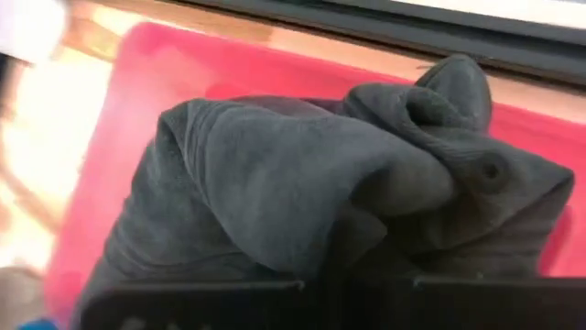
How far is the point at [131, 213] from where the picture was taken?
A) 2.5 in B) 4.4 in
B

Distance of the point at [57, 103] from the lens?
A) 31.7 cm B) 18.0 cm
A

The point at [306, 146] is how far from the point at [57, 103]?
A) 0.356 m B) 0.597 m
A

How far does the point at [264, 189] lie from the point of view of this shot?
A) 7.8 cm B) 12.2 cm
A

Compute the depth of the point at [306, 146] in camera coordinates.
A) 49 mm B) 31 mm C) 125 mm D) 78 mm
D

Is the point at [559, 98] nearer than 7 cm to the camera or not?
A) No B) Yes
A

